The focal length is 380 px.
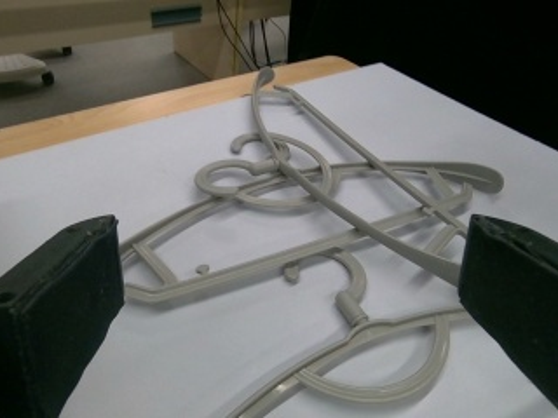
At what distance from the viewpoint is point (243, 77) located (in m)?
0.579

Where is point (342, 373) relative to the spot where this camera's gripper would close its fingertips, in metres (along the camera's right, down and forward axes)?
(0.040, 0.100, 0.135)

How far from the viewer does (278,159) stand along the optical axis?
0.388 metres

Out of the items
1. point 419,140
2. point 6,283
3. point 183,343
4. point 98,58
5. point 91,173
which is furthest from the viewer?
point 98,58

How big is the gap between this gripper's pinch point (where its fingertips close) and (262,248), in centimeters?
20.6

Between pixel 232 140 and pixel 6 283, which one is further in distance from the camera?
pixel 232 140

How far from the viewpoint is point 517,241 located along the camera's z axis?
0.079 metres

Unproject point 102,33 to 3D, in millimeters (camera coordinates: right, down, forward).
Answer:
(-622, -617, 1280)

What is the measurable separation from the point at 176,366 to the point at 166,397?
0.020 meters

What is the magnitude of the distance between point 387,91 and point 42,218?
0.485 m

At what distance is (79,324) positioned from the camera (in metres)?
0.070

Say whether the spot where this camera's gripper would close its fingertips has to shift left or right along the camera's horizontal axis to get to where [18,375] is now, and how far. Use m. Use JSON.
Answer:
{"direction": "left", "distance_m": 0.042}

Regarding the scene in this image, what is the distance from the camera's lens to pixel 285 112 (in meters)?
0.491

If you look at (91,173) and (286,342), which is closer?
(286,342)

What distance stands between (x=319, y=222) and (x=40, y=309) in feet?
0.988

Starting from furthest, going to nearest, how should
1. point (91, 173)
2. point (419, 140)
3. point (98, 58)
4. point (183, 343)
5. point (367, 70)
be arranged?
point (98, 58)
point (367, 70)
point (419, 140)
point (91, 173)
point (183, 343)

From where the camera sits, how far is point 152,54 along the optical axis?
195.7cm

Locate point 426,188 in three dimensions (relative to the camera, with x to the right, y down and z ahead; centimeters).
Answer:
(15.4, -2.1, 40.8)

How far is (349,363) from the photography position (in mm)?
255

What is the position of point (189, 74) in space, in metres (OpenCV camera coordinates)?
(-0.450, -0.675, 1.858)

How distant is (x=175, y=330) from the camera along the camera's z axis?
0.831ft

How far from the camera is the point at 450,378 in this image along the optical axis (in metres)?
0.257

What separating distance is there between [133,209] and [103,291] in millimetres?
267

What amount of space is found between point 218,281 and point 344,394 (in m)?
0.113

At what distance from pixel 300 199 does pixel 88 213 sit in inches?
7.54

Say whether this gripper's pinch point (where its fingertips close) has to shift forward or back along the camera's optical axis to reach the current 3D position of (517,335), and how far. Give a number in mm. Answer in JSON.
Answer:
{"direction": "back", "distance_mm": 34}
